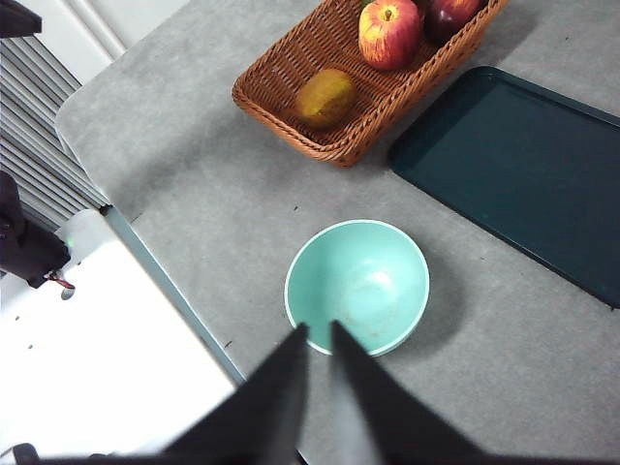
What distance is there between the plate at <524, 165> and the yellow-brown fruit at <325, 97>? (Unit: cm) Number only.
21.2
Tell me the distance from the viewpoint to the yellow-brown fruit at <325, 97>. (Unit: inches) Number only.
18.5
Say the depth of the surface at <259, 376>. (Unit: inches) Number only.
3.6
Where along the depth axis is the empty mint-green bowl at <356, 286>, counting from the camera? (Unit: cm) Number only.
41.1
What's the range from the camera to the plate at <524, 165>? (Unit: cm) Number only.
41.6
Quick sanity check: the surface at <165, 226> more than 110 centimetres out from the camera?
No
